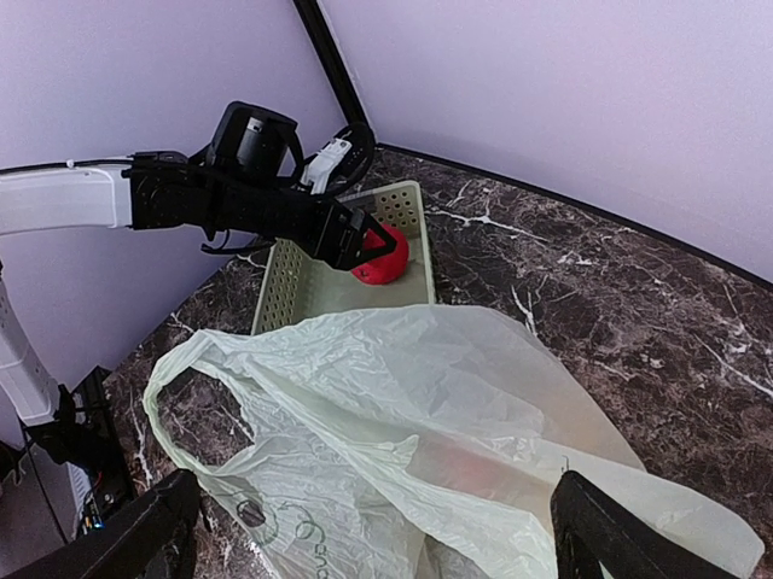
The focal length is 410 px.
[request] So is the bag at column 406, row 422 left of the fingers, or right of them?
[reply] right
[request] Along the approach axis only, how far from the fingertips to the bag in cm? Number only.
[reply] 10
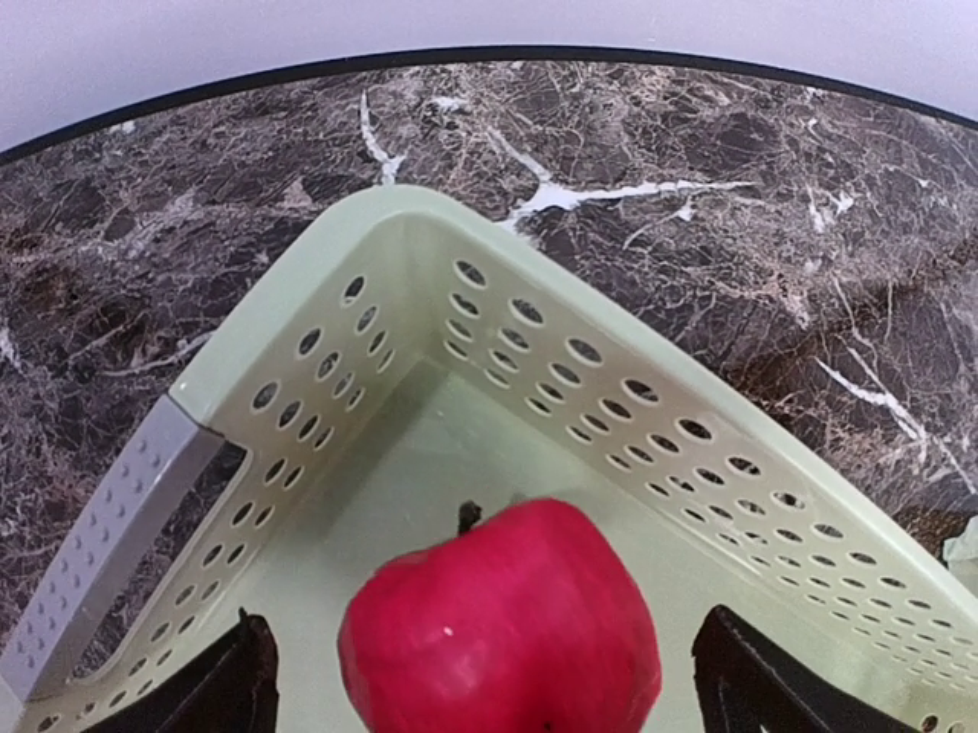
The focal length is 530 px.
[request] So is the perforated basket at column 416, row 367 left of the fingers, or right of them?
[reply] left
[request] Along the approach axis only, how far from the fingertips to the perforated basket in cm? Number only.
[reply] 10
